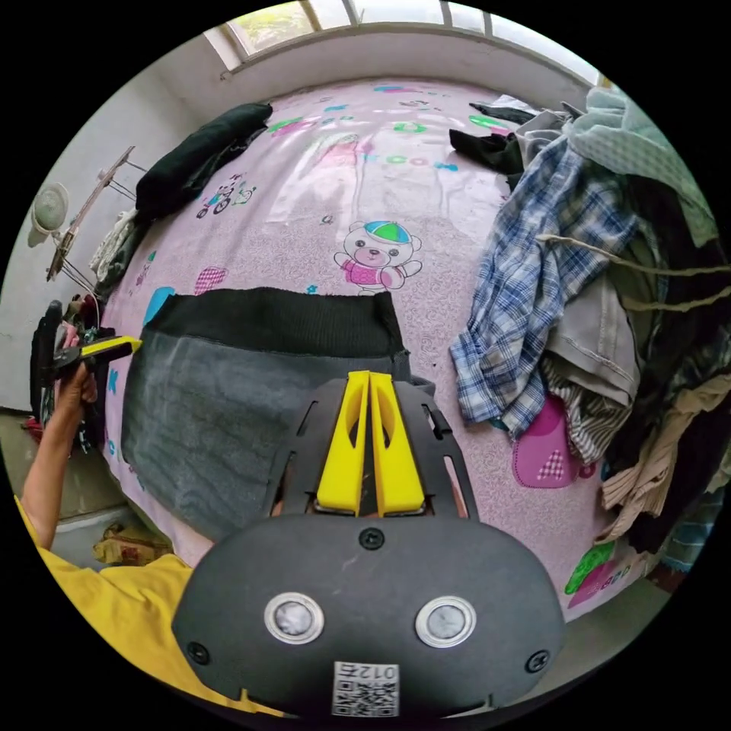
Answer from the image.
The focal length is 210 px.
Measured from the camera, the farther of the spot at pixel (400, 252) and the spot at pixel (486, 502) is the spot at pixel (400, 252).
The camera sees the spot at pixel (324, 327) at a depth of 27 cm.
The range from the camera to the spot at pixel (220, 443) is 25 cm.
Measured from the camera, the spot at pixel (357, 195) is 33 cm away.
The range from the camera to the spot at pixel (477, 325) is 25 cm.
The camera sees the spot at pixel (178, 335) at a depth of 30 cm.
The 3D distance between the spot at pixel (400, 252) and the spot at pixel (477, 325) comes to 16 cm.
